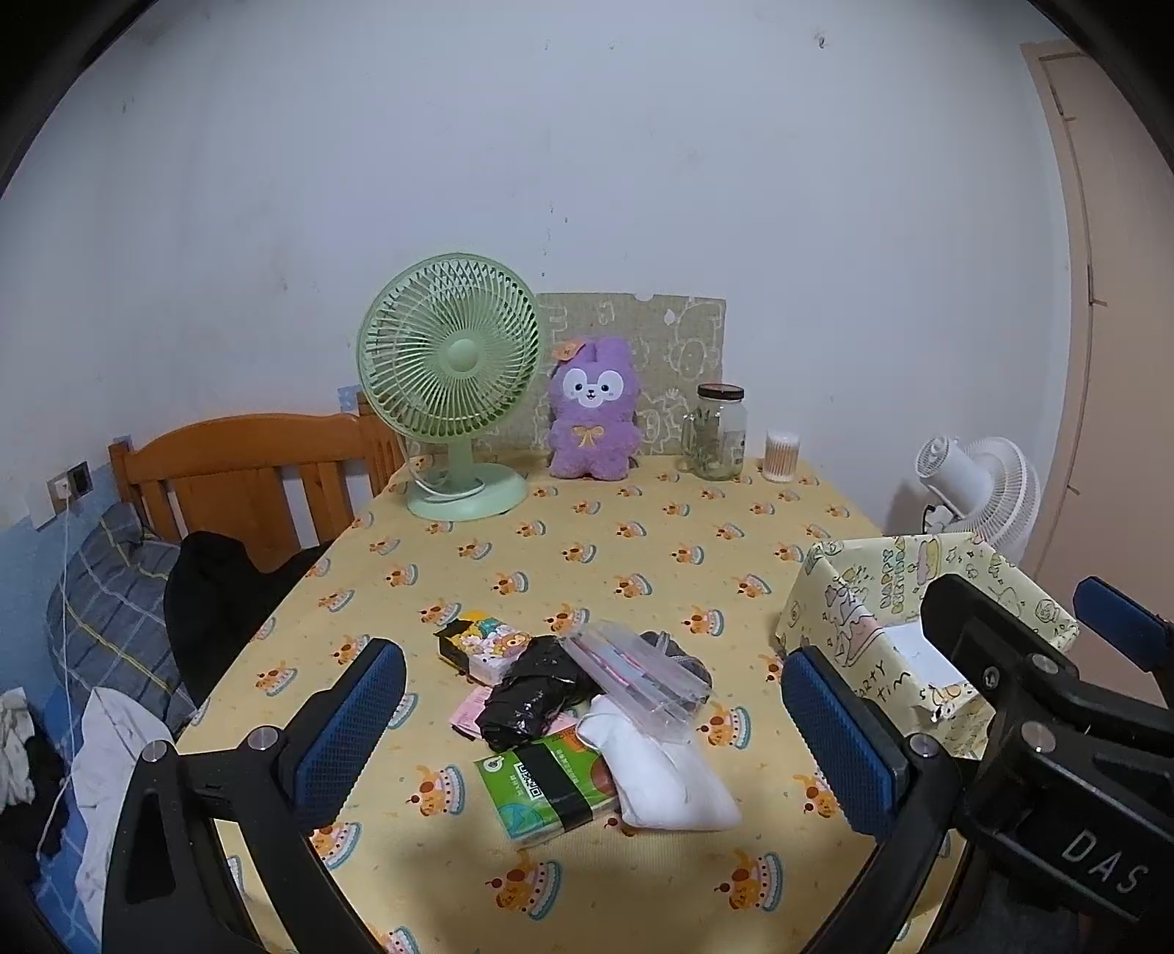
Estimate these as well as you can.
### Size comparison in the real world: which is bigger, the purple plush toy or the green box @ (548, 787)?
The purple plush toy.

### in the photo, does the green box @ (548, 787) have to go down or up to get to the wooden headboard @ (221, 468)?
Up.

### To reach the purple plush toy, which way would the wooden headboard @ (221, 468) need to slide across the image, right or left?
Right.

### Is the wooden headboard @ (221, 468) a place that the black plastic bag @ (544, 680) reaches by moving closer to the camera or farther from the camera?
Farther.

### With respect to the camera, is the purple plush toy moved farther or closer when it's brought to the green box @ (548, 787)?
Closer.

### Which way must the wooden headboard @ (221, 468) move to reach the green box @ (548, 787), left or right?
Right.

